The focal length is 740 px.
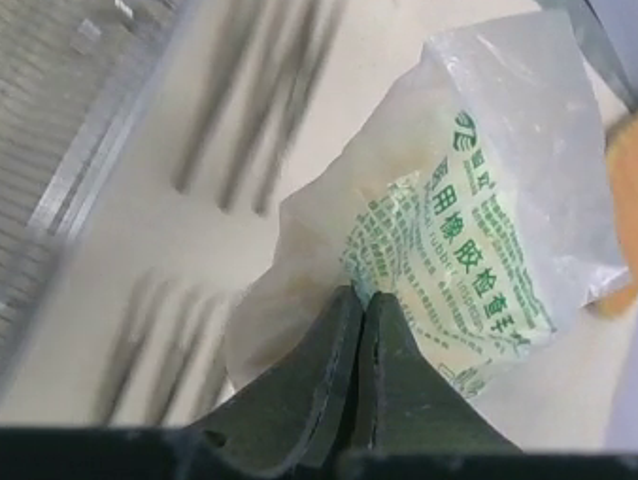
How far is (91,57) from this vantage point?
0.262m

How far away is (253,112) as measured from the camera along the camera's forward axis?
367 mm

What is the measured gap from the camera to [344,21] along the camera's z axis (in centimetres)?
39.6

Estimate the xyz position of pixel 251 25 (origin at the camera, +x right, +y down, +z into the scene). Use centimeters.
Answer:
(-3.1, -10.2, 35.4)

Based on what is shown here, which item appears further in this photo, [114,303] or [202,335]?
[202,335]

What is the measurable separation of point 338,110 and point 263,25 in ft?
0.232

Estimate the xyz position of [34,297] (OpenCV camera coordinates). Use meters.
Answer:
(-0.087, 0.018, 0.240)

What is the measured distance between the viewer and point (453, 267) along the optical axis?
145mm

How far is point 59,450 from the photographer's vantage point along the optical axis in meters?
0.035

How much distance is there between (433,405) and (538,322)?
8.1 centimetres

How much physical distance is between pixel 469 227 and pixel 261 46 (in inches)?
9.58

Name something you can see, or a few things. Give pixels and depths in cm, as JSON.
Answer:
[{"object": "green-white packet", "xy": [482, 229], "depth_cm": 14.5}]

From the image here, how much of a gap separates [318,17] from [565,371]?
47.7 centimetres

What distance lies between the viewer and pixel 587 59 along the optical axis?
0.613m

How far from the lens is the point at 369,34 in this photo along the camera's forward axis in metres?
0.413

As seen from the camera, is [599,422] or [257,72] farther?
[599,422]

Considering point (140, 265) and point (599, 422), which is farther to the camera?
point (599, 422)

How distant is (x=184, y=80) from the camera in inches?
13.23
